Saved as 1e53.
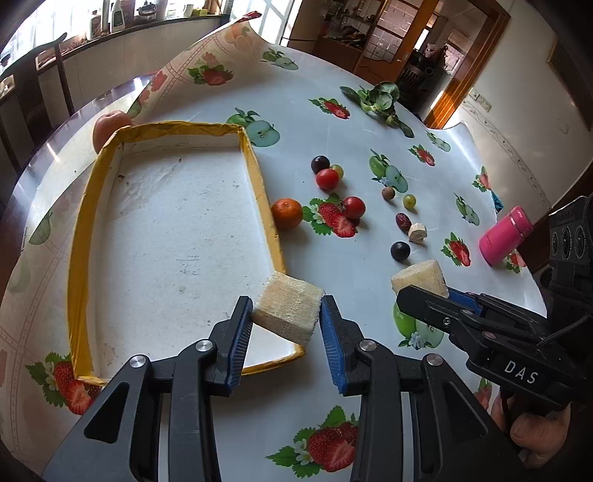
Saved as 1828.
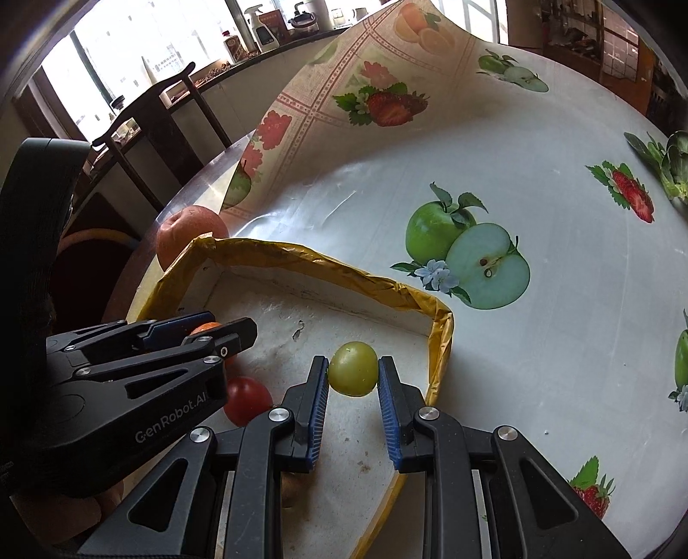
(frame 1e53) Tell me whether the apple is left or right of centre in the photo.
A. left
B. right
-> A.
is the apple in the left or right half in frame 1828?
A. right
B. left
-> A.
